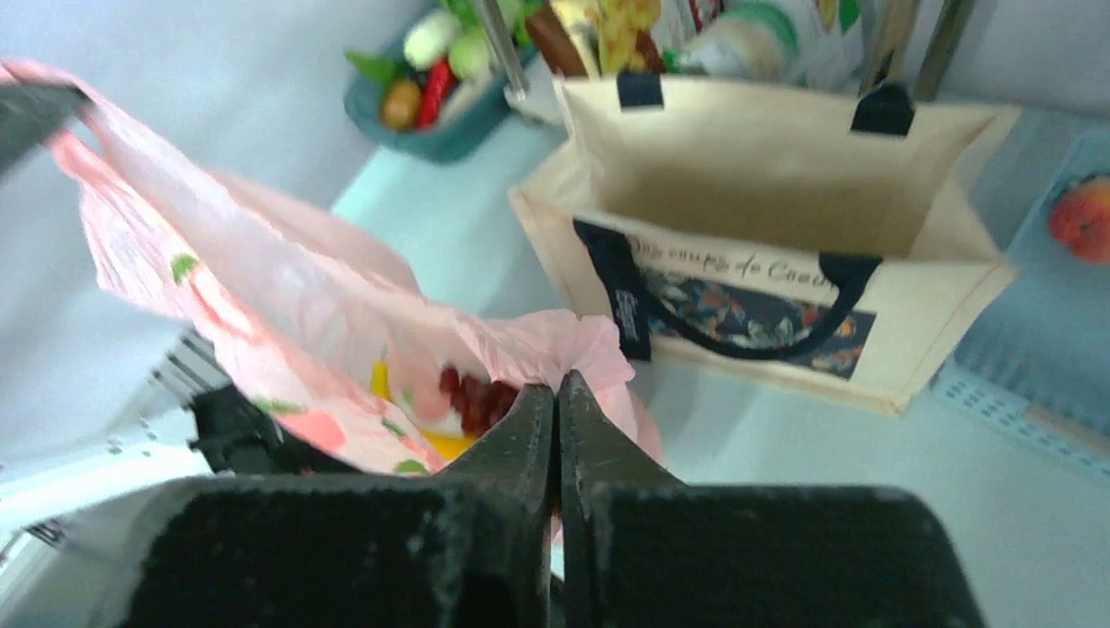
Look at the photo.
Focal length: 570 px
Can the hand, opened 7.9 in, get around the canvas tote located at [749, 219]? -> no
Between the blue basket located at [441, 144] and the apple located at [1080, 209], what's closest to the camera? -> the apple
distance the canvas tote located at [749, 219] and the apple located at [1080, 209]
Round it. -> roughly 31 cm
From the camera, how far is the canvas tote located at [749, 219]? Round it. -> roughly 56 cm
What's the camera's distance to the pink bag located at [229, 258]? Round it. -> roughly 33 cm
